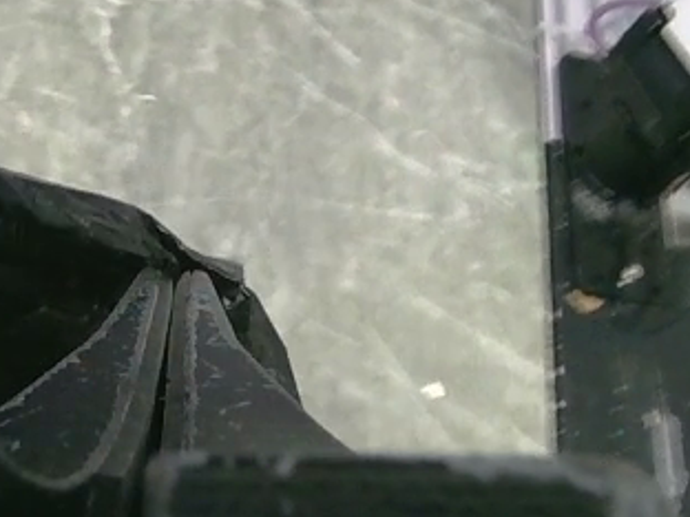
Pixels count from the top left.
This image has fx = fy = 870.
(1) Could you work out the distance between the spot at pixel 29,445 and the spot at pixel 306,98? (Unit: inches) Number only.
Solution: 21.6
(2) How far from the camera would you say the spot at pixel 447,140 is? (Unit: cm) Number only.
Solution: 62.1
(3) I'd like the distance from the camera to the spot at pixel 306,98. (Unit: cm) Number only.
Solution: 60.6
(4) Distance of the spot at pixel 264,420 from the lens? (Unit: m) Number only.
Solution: 0.085
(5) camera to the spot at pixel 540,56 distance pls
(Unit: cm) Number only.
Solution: 67.9
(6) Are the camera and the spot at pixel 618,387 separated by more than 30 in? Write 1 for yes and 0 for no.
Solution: 0
